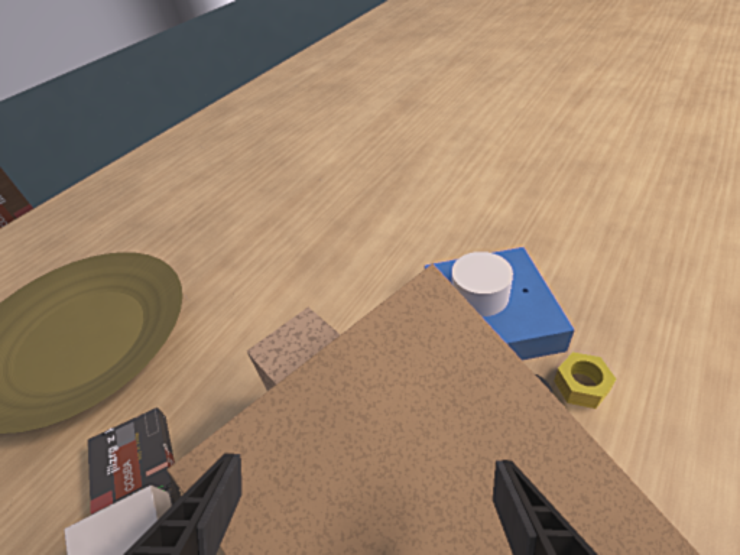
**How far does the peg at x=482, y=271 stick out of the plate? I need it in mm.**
26 mm.

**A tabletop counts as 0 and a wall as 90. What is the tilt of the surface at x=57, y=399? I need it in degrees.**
22 deg.

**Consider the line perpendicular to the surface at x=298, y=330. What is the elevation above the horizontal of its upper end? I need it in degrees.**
90 deg.

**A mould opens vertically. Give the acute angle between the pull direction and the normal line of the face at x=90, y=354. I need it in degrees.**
0 deg.

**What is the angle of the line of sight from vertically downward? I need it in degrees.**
45 deg.

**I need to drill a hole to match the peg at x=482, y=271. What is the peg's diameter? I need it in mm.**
44 mm.

